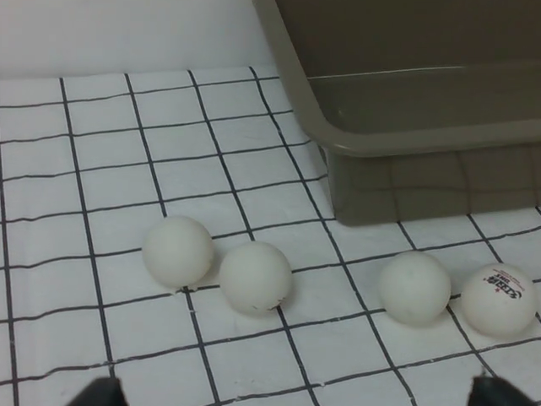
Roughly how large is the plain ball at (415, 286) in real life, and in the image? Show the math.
Physical size ≈ 4.0 cm
Edge pixels: (388, 314), (439, 263)
Size in the image = √((439 − 388)² + (314 − 263)²) = 72 px
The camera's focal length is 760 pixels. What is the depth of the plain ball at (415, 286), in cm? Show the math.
Distance = focal length × physical size / size in the image = 760 × 4.0 / 72 = 42.2 cm
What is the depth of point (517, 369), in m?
0.418
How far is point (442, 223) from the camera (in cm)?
49.7
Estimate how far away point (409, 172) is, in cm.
44.4
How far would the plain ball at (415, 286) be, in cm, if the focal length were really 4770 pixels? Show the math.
Distance = focal length × physical size / size in the image = 4770 × 4.0 / 72 = 265.0 cm
